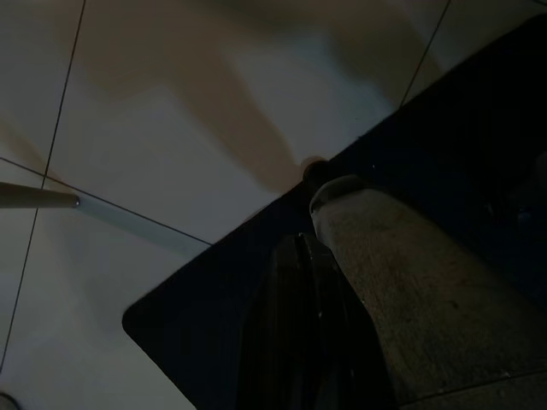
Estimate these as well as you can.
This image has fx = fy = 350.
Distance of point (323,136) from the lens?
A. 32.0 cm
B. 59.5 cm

B

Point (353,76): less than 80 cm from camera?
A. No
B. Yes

B

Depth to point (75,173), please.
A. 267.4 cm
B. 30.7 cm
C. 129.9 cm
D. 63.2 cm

D

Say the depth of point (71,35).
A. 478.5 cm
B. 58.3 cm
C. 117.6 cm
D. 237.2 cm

B

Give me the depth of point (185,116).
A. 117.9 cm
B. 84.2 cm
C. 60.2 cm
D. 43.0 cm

C

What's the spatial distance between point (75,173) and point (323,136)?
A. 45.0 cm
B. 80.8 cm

A

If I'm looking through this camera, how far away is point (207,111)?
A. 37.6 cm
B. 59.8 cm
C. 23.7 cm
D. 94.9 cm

B

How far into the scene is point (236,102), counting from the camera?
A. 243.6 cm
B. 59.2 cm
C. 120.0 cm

B

